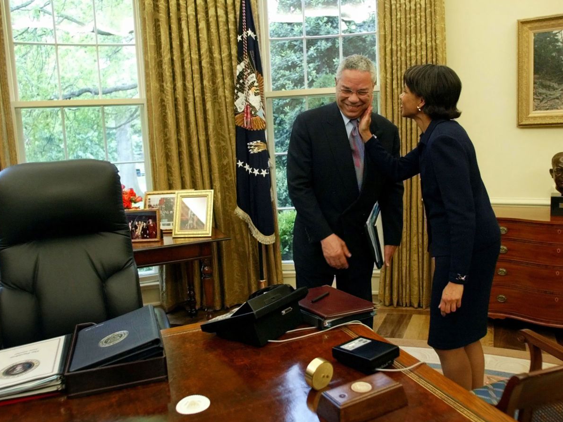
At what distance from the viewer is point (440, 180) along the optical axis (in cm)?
160

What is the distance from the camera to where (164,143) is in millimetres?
3585

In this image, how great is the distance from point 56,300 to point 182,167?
193cm

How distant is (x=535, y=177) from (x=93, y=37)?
3327mm

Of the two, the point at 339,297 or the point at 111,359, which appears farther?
the point at 339,297

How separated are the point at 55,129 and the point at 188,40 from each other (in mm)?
1146

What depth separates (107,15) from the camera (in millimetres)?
3609

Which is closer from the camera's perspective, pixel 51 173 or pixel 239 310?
pixel 239 310

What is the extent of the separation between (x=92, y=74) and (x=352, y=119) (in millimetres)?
2367

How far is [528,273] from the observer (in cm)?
292

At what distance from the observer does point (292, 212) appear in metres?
3.96

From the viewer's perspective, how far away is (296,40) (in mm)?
3761

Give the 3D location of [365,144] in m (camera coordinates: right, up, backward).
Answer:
(0.35, 0.28, -2.01)

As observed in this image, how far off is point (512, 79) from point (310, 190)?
2.13 meters

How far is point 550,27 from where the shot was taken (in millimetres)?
3145

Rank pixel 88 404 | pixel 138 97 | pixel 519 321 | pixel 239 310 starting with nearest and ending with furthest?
pixel 88 404 < pixel 239 310 < pixel 519 321 < pixel 138 97

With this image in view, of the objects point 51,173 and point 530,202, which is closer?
point 51,173

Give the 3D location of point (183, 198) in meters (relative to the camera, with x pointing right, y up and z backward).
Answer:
(-0.67, 0.09, -3.37)

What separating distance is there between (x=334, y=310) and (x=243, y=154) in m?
2.20

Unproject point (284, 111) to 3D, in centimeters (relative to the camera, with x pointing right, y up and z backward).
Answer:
(2, 79, -383)

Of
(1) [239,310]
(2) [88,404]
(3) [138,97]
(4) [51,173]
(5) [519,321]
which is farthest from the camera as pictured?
(3) [138,97]

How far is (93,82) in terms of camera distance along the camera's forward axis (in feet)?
11.9

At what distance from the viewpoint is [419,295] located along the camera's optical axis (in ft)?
11.7
